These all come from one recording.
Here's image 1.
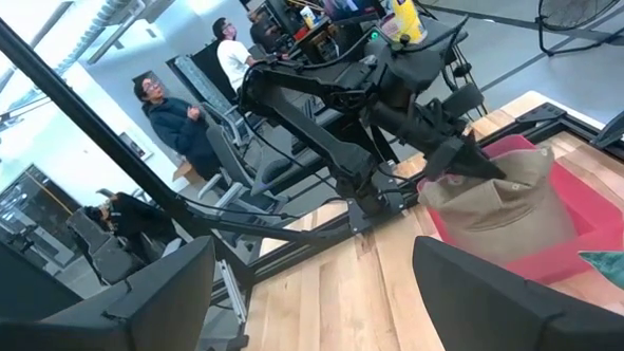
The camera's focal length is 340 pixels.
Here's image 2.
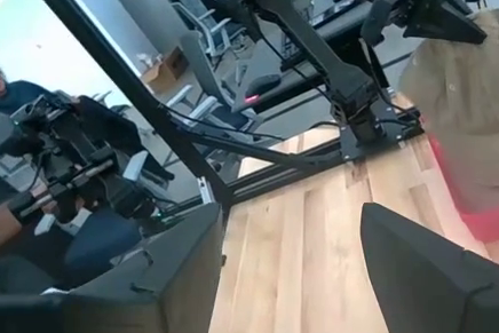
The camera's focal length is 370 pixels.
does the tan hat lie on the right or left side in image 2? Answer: Right.
